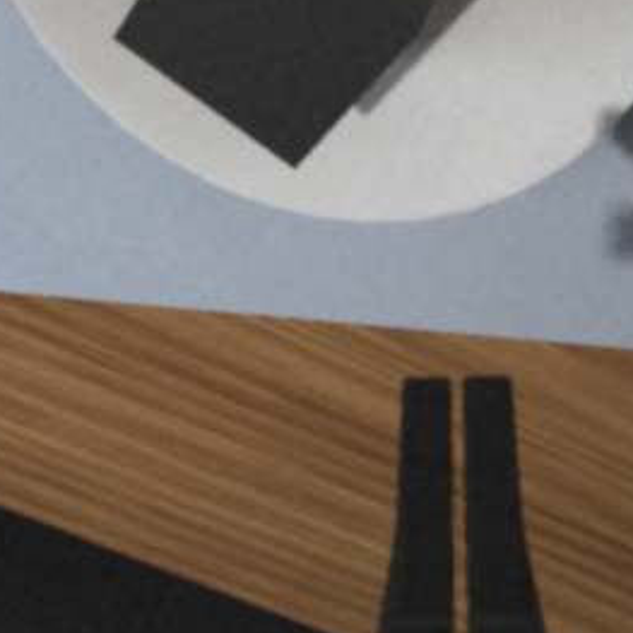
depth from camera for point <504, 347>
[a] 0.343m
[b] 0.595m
[a] 0.343m
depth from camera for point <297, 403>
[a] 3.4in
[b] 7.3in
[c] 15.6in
[c] 15.6in
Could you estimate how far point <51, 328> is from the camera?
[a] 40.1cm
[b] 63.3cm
[a] 40.1cm
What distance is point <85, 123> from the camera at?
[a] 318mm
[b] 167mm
[a] 318mm
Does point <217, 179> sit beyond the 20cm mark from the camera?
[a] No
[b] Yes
[b] Yes
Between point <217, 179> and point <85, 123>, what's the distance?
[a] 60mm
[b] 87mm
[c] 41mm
[a] 60mm
